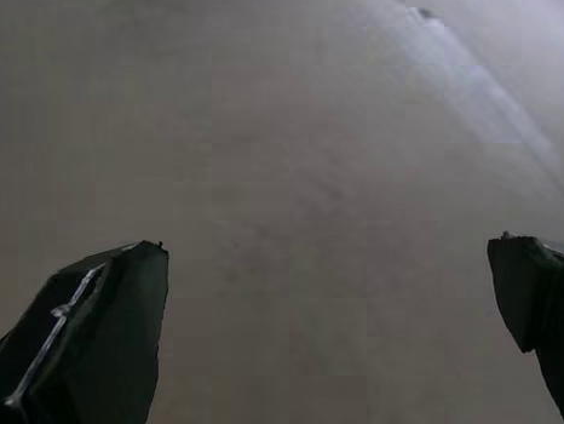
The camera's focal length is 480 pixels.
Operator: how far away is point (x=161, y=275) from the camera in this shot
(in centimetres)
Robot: ~10.0 centimetres.
